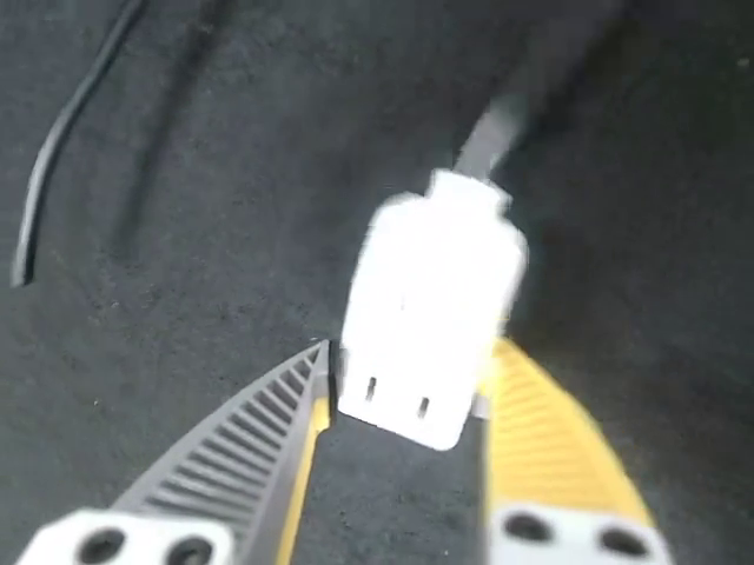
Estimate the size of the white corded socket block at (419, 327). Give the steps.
Real span: about 5.3 cm
Endpoints: (384, 428), (471, 178)
Apparent span = sqrt((471 - 384)^2 + (428 - 178)^2) = 265 px
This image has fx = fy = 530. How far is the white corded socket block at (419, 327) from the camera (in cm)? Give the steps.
Distance = focal length * real span / apparent span = 530 * 5.3 / 265 = 10.6 cm
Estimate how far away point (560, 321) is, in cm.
11.9
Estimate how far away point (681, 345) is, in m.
0.114
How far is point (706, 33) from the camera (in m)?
0.099
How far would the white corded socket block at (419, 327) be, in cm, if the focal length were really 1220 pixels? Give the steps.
Distance = focal length * real span / apparent span = 1220 * 5.3 / 265 = 24.4 cm
